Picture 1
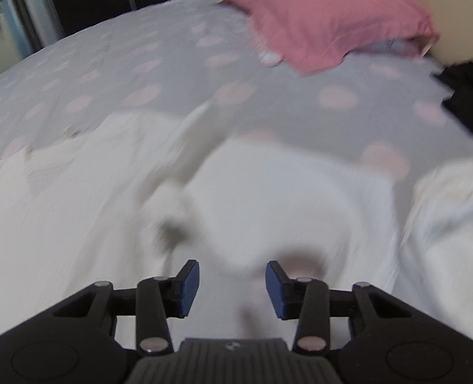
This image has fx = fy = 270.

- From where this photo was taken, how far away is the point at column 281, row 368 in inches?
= 1.9
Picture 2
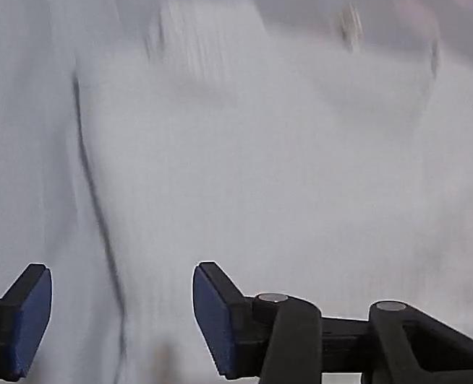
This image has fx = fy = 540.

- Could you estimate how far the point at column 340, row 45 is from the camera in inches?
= 16.2
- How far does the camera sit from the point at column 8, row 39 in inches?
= 10.7
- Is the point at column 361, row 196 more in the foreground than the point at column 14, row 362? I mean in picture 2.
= No
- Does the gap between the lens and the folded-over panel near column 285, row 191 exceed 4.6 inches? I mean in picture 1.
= Yes
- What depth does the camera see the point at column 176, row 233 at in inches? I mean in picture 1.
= 10.8
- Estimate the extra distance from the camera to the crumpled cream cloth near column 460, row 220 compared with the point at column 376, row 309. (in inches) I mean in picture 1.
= 5.4
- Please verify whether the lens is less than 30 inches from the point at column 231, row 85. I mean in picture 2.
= Yes
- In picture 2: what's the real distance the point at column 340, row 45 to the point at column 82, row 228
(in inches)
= 10.6
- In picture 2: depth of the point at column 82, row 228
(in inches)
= 9.1
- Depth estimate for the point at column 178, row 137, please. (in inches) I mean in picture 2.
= 11.3
